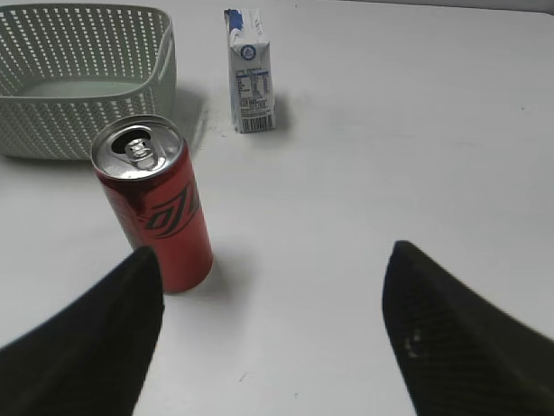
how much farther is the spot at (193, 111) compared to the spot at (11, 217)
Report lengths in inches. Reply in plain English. I'd say 3.8 inches.
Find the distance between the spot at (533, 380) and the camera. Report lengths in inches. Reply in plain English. The depth is 2.5 inches.
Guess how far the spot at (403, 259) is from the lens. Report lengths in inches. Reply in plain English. The camera is 4.3 inches from the spot at (403, 259).
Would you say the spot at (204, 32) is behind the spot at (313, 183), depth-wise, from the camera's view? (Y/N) Y
